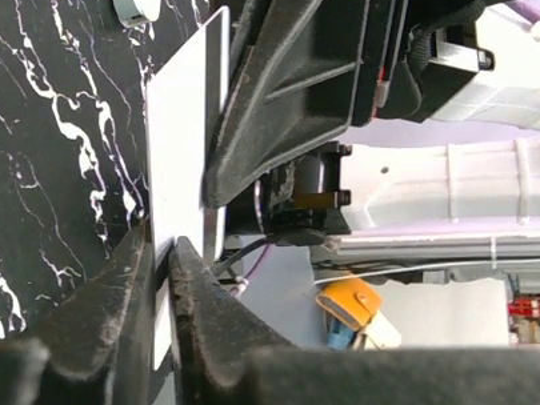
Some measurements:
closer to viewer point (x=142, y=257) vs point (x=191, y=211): point (x=142, y=257)
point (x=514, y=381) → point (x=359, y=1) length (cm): 17.7
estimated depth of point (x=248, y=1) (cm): 17.0
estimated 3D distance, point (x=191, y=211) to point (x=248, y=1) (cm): 6.7
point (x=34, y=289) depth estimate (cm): 36.2
